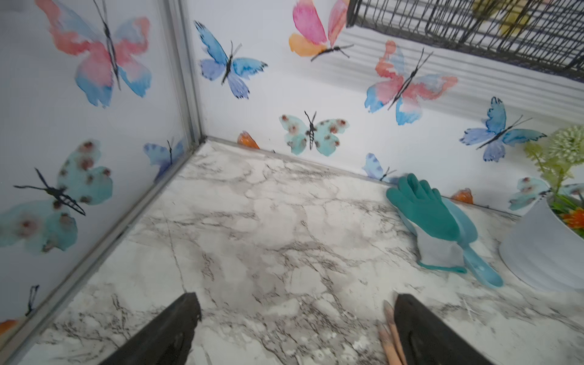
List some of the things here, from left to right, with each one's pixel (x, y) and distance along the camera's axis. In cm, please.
- wooden stick: [387, 348], 24.6 cm
- green gardening glove: [423, 205], 38.8 cm
- light blue plastic trowel: [483, 272], 30.0 cm

